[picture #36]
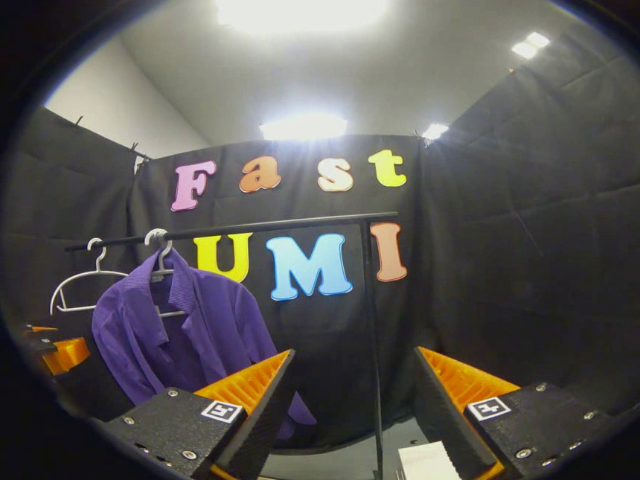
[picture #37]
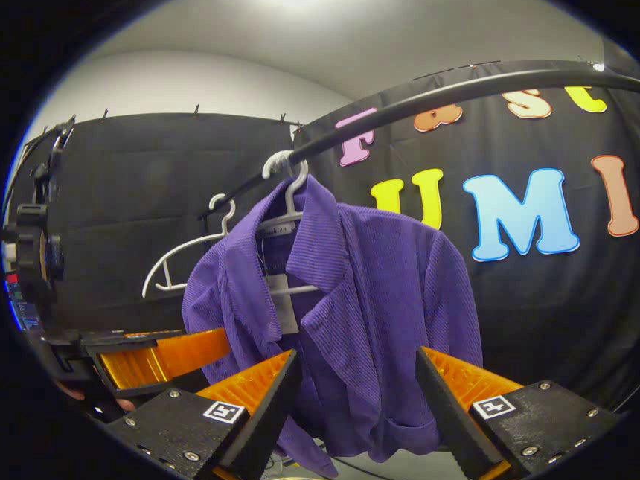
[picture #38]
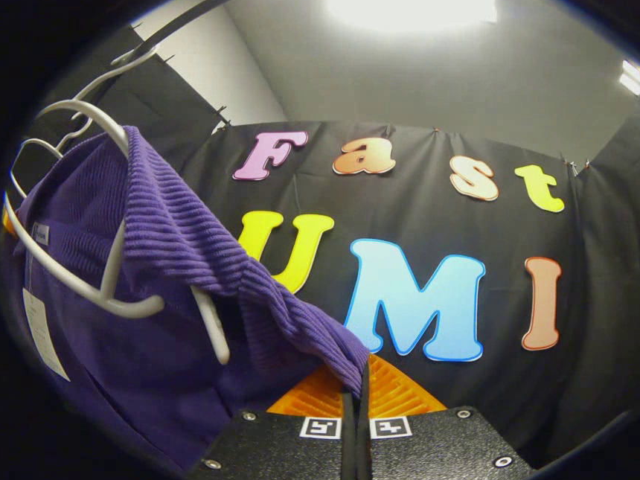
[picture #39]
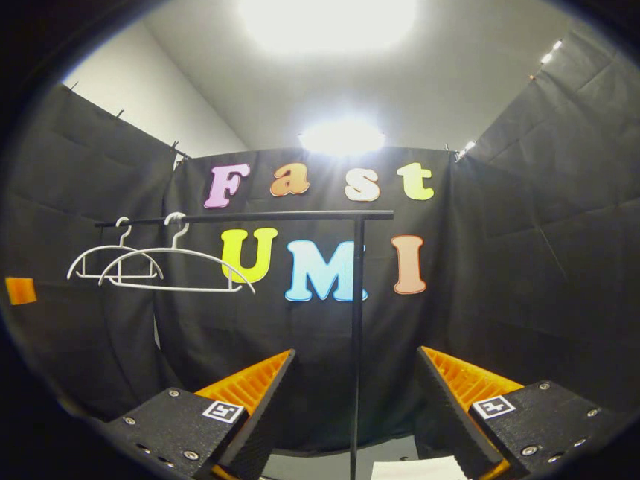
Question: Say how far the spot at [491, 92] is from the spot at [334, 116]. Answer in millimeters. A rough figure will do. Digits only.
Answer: 1887

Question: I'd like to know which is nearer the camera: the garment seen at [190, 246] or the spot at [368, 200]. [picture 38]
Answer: garment seen at [190, 246]

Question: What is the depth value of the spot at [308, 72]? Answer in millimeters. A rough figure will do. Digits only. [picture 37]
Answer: 1986

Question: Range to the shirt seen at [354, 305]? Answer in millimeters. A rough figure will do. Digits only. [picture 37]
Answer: 234

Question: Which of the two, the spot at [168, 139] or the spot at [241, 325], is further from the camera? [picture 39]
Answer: spot at [168, 139]

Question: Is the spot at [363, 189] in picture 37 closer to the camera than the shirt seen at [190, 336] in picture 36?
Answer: No

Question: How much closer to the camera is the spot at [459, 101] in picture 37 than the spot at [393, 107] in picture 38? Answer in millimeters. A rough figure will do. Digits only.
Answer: 1835

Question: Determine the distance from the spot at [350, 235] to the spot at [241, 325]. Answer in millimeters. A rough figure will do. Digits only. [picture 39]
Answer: 729

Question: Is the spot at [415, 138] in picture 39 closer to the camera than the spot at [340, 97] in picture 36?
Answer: No

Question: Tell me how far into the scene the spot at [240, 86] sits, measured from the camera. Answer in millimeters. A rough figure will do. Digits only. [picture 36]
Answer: 1908

